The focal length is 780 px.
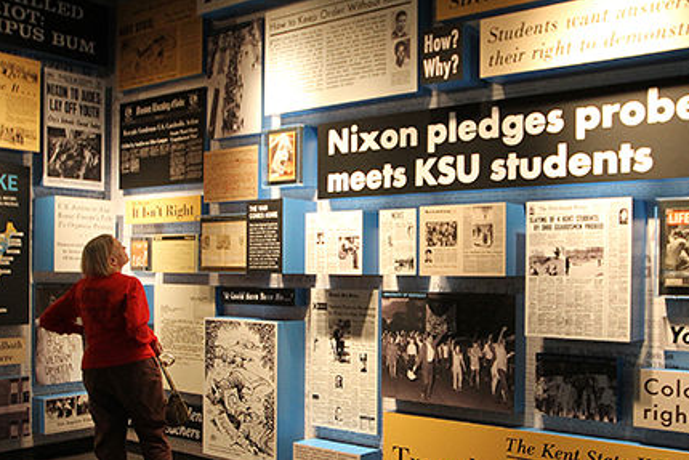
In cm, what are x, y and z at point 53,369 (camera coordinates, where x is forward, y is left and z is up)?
(546, 201, -97)

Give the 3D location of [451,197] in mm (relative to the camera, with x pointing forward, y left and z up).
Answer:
(4033, -550, 164)

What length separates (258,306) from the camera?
16.1 feet

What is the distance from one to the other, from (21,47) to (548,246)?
12.7 feet

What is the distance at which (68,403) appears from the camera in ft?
17.9

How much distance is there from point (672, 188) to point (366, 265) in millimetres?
1627

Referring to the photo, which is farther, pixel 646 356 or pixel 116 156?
pixel 116 156

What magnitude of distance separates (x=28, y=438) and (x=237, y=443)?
5.33 feet

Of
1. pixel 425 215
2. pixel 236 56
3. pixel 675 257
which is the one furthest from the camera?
pixel 236 56

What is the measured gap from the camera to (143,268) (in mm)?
5531

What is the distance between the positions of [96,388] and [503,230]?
2.07 meters

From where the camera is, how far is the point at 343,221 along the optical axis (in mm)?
4278

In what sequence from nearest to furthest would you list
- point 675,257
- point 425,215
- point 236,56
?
point 675,257
point 425,215
point 236,56

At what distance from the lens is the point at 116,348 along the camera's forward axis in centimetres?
371

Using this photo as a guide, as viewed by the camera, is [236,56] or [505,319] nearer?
[505,319]

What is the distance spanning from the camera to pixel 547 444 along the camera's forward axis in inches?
138

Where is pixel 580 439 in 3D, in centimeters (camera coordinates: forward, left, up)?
(341, -105, -93)

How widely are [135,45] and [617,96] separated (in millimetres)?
3616

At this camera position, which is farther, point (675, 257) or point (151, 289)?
point (151, 289)

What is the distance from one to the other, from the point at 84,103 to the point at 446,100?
2.93 meters

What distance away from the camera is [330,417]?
4.44 metres

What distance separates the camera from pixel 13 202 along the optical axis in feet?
17.4

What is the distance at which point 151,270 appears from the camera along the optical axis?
5.48 m
